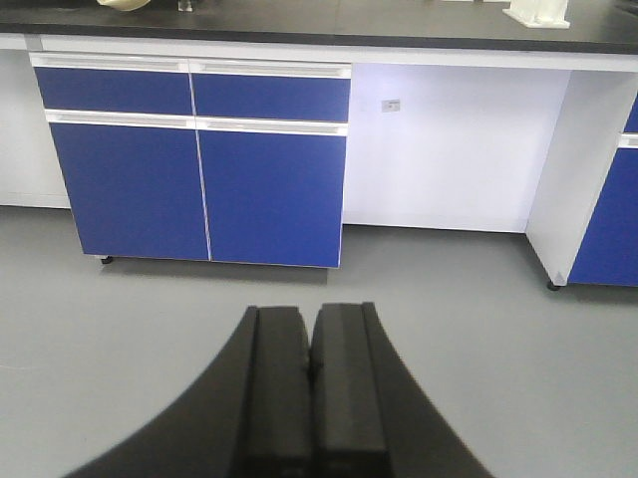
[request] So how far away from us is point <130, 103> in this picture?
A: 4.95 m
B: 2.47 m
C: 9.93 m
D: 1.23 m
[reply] D
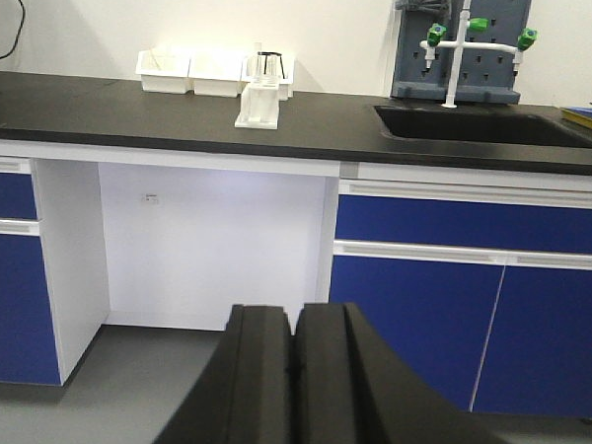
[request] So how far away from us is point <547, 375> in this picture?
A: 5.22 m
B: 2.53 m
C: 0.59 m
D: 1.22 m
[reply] D
